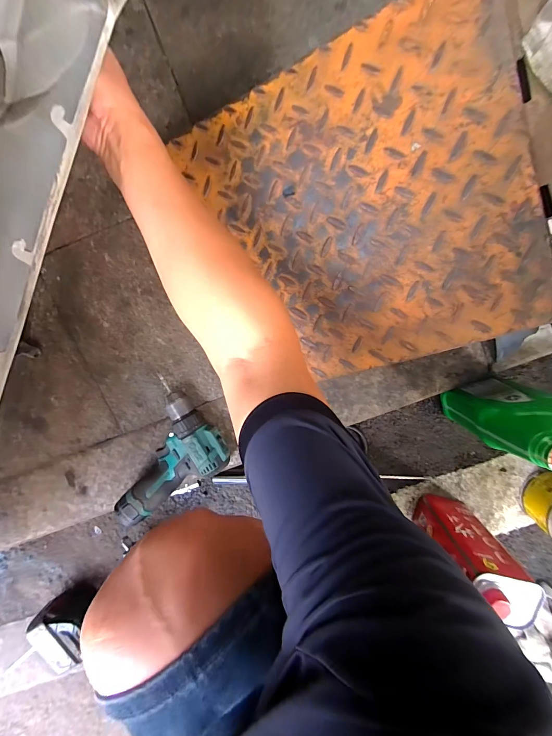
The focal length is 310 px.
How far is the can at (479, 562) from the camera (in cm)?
49.4
